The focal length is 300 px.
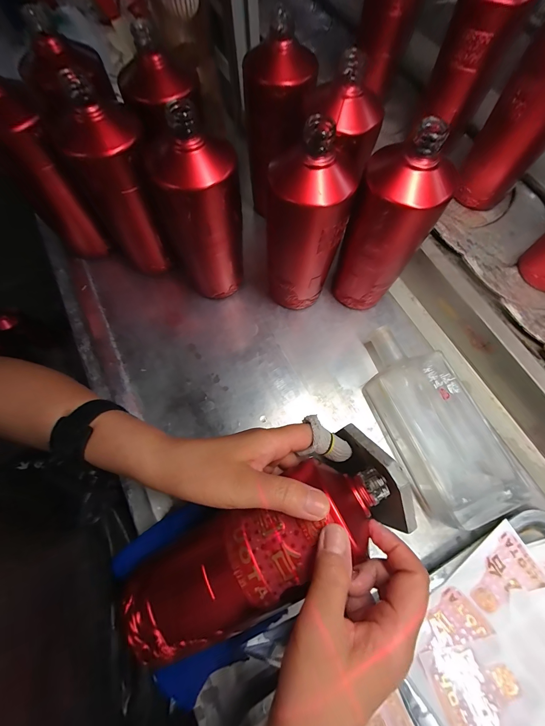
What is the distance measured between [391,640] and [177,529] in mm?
178

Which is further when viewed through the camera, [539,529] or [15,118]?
[539,529]

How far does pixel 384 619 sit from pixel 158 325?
1.237 ft

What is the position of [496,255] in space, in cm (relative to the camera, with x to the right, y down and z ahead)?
(31.3, -15.1, 41.3)

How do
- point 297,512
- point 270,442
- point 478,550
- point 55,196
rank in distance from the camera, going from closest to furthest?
point 297,512, point 270,442, point 478,550, point 55,196

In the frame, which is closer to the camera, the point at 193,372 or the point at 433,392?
the point at 433,392

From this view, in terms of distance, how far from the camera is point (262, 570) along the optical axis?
197 millimetres

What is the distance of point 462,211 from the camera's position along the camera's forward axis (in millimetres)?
441

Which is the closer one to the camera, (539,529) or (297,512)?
(297,512)

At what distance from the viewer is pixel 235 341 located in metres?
0.39

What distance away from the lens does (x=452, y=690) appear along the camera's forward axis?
0.27 meters

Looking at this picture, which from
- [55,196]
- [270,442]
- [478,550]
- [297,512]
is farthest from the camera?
[55,196]

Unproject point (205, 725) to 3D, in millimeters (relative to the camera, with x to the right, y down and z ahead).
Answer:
(-59, 319, 259)

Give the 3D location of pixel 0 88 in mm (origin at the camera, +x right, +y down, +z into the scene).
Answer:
(-232, -234, 252)

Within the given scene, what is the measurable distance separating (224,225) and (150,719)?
1.534 ft

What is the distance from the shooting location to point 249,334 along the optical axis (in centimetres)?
39.8

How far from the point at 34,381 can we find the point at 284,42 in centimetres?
41.9

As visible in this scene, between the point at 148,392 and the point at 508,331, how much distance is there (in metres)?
0.45

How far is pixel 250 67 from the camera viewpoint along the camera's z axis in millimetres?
328

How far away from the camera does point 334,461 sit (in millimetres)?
264

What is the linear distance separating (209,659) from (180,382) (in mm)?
262

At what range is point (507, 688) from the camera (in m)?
0.27

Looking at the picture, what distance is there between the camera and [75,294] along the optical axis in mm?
401
